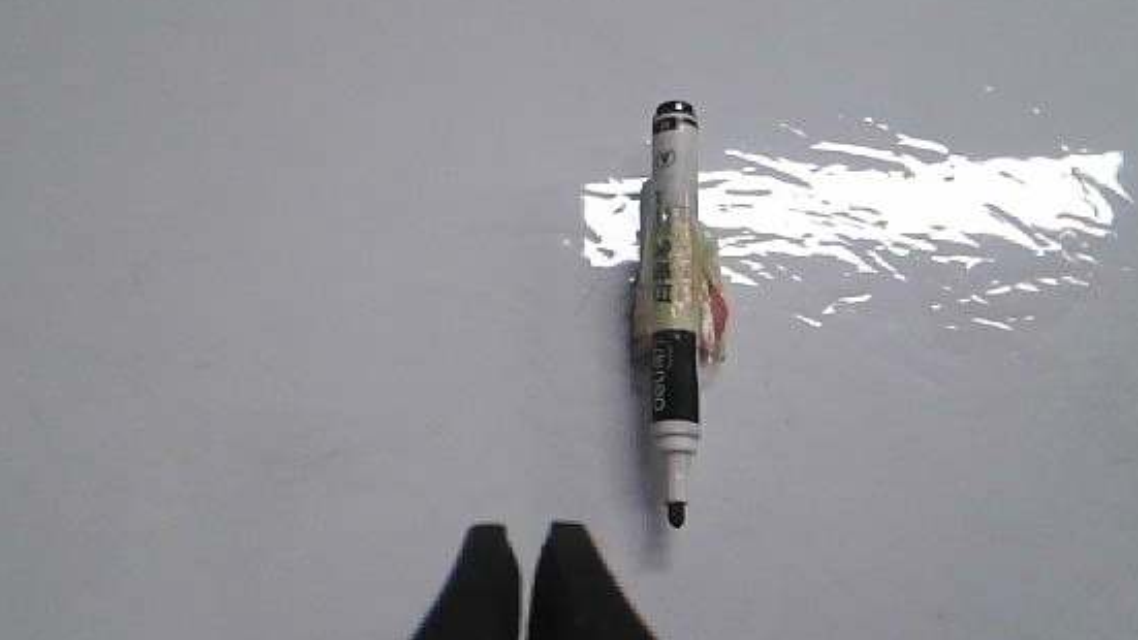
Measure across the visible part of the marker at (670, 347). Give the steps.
Physical size ≈ 13.5 cm
Endpoints: (668, 102), (672, 525)
Size in pixels = √((672 - 668)² + (525 - 102)²) = 423 px
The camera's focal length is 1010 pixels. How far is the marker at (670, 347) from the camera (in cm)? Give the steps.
Distance = focal length × physical size / size in pixels = 1010 × 13.5 / 423 = 32.2 cm
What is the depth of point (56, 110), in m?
0.363
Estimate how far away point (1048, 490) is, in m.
0.313
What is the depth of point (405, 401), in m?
0.322
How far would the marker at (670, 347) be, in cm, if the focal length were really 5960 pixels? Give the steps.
Distance = focal length × physical size / size in pixels = 5960 × 13.5 / 423 = 190.2 cm
